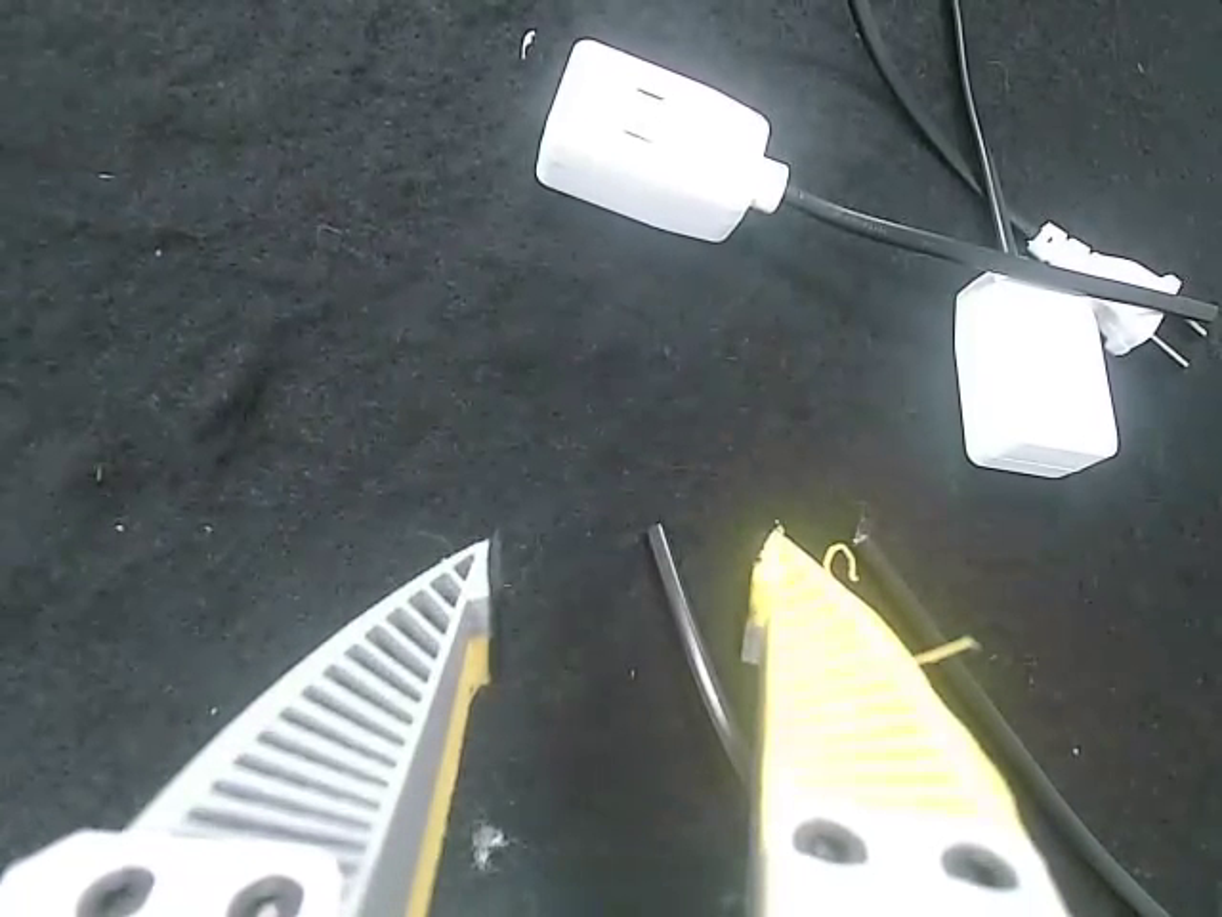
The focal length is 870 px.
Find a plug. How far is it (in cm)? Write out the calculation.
Location: (642, 142)
Endpoints: (552, 107), (781, 192)
Size in pixels = √((781 - 552)² + (192 - 107)²) = 244 px
Physical size ≈ 5.6 cm
Distance = focal length · physical size / size in pixels = 870 · 5.6 / 244 = 20.0 cm
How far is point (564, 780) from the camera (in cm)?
17.2
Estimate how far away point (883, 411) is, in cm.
21.3
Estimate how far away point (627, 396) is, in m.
0.20
